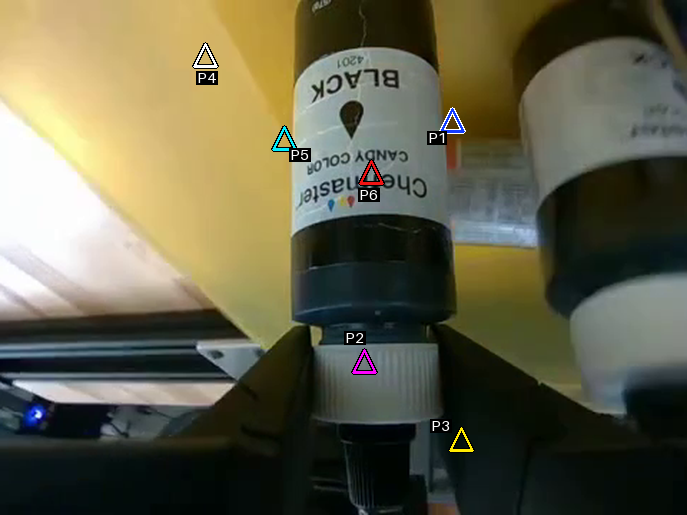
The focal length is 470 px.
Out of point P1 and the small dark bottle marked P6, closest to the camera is the small dark bottle marked P6.
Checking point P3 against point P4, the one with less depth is point P3.
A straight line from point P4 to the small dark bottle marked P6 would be 0.080 m long.
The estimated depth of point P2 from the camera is 0.084 m.
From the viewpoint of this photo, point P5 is 0.159 m away.
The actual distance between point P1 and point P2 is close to 0.094 m.
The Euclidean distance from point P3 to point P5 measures 0.114 m.
